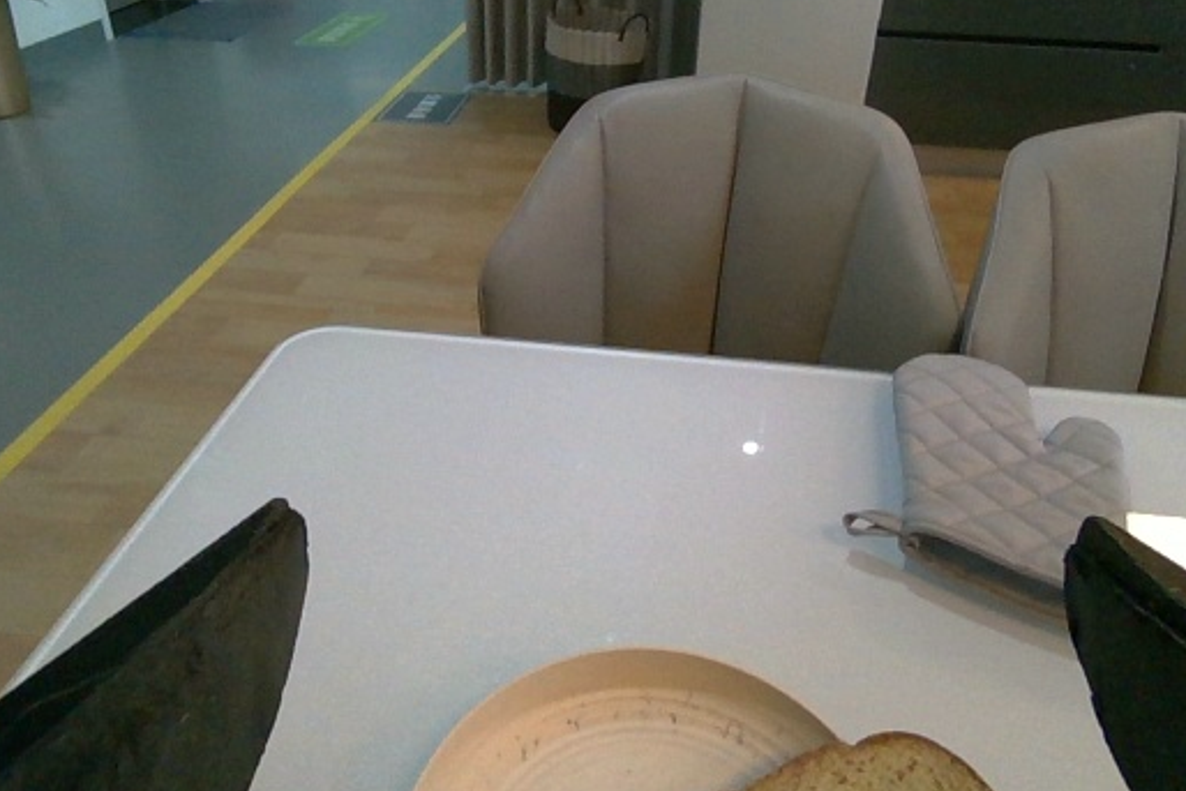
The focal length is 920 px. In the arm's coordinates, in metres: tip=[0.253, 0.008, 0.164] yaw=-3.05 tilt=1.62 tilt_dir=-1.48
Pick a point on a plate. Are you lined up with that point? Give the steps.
Plate: pixel (554, 769)
Going straight down, the gripper lands: below the picture
Offset right in the picture ≈ -0.019 m
Offset up in the picture ≈ 0.224 m
Picture right, in the arm's axes = (cos(yaw), sin(yaw)) = (cos(-3.05), sin(-3.05)) = (-0.996, -0.091)
Picture up, in the arm's axes = (-sin(yaw), cos(yaw)) = (0.091, -0.996)
Move = offset right × picture right + offset up × picture up = -0.019 × (-0.996, -0.091) + 0.224 × (0.091, -0.996) = (0.039, -0.221) m
Target = tip + move = (0.253, 0.008) + (0.039, -0.221) = (0.292, -0.213) m
Length of the move = √(0.039² + (-0.221)²) = 0.224 m
Lined up (within 0.02 m)? 0.224 ≥ 0.02, so no
